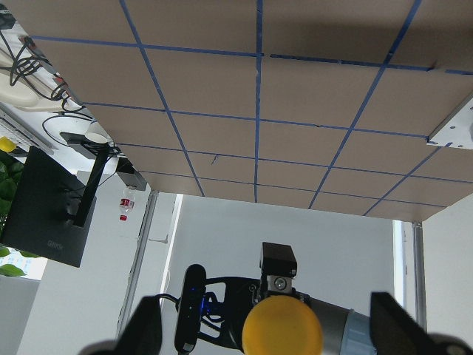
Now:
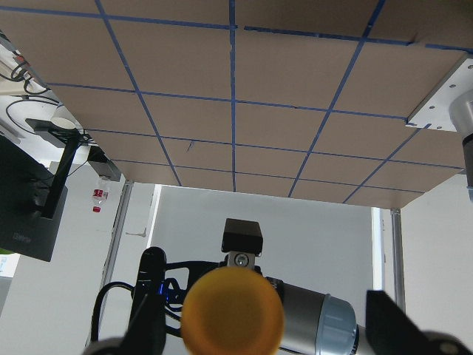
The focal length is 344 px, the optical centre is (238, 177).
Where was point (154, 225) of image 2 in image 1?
[175, 232]
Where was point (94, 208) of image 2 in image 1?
[121, 217]
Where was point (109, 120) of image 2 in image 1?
[138, 136]
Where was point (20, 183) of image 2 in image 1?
[54, 193]
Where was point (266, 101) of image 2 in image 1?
[289, 120]
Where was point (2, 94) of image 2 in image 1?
[39, 110]
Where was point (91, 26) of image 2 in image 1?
[127, 53]
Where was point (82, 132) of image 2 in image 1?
[112, 145]
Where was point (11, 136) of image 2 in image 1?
[45, 148]
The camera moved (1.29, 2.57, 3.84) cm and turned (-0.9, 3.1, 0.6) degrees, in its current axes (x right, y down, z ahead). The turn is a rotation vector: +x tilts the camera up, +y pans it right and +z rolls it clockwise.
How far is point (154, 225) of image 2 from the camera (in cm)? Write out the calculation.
Match in image 1: (175, 232)
Lens distortion: small
Without the rotation = (175, 232) rotated by (0.9, -3.1, -0.6) degrees = (156, 228)
Shift in y = 228 − 225 = 3 px, too small to triangulate
Depth by eye ≈ 234.7 cm
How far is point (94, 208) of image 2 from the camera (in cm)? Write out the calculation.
Match in image 1: (121, 217)
Lens distortion: small
Without the rotation = (121, 217) rotated by (0.9, -3.1, -0.6) degrees = (100, 214)
Shift in x = 100 − 94 = 6 px, too small to triangulate
Depth by eye ≈ 152.1 cm
